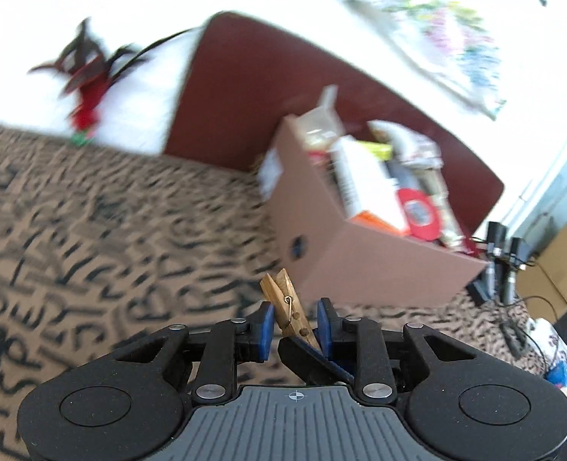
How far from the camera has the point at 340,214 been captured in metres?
0.243

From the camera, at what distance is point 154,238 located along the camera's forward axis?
0.918ft

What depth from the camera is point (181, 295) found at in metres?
0.246

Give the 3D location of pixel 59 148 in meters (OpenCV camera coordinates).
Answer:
(-0.340, -0.127, 0.315)

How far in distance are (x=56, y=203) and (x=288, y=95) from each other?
364mm

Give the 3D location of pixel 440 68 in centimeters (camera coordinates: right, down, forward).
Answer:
(29.1, -30.9, 40.8)

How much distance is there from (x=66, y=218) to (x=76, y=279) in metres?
0.083

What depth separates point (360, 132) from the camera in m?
0.481

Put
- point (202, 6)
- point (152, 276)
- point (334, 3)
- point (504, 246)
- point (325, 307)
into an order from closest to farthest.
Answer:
point (325, 307) → point (152, 276) → point (202, 6) → point (334, 3) → point (504, 246)

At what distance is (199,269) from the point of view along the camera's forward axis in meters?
0.279

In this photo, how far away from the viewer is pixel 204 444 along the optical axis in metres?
0.041

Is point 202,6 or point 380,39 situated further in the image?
point 380,39

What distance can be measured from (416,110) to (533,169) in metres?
0.673

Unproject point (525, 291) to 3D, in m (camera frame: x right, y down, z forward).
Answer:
(1.239, 0.302, 1.034)

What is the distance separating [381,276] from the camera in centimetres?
30.3

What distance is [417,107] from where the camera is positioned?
0.464 m

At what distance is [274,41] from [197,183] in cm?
24.3

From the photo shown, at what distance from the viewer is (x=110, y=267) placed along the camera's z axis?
228mm

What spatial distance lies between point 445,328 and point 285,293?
0.369 metres

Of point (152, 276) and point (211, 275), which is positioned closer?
point (152, 276)

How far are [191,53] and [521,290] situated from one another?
5.366 ft

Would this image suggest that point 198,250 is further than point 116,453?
Yes

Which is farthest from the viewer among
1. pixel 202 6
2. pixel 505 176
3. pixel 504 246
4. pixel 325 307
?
pixel 505 176
